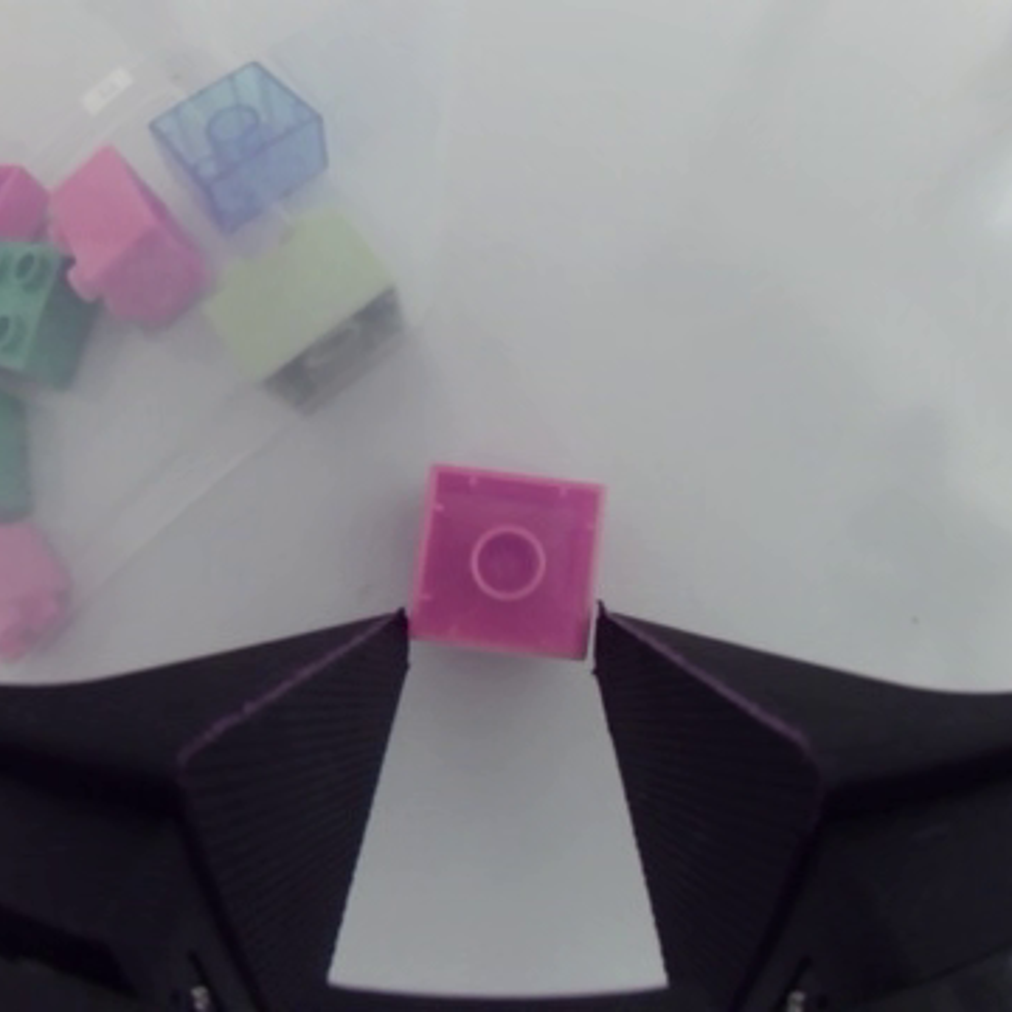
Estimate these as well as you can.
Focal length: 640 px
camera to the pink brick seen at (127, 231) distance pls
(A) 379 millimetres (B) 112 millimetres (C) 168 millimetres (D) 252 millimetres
(B) 112 millimetres
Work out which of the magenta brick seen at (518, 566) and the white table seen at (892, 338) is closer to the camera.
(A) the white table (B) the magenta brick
(B) the magenta brick
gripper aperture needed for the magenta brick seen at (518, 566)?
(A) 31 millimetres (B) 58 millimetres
(A) 31 millimetres
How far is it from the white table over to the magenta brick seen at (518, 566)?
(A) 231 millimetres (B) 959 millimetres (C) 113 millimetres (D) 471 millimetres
(C) 113 millimetres
